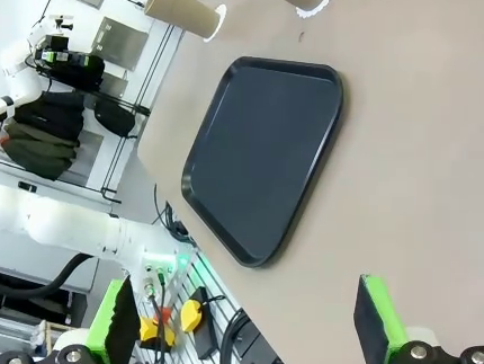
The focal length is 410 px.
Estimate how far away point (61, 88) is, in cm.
375.4
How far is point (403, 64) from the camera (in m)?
0.384
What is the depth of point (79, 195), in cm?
419.4
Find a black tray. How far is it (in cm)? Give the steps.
Position in the image: (262, 142)
Edge pixels: (219, 238), (297, 62)
Span in pixels = sqrt((297 - 219)**2 + (238 - 62)**2) = 193 px
Actual span ~ 26.3 cm
Distance = focal length * actual span / span in pixels = 410 * 26.3 / 193 = 55.9 cm
